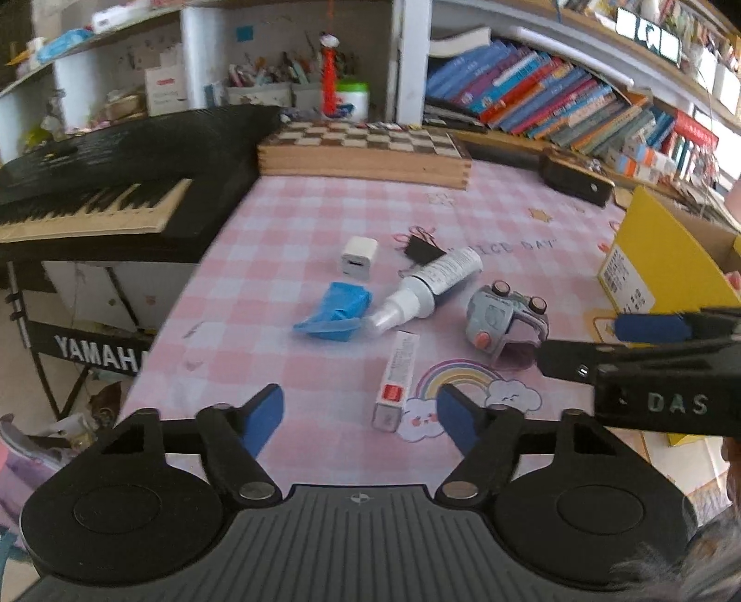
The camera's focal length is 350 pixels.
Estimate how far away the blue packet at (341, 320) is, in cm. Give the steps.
Actual size ≈ 3.2 cm
Opposite edges: (320, 301), (354, 331)
Size in the image = sqrt((354 - 320)^2 + (331 - 301)^2) = 45 px
Distance from the camera = focal length * actual size / size in the image = 350 * 3.2 / 45 = 24.9 cm
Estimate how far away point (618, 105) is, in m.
0.47
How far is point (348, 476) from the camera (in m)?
0.17
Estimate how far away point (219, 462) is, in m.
0.07
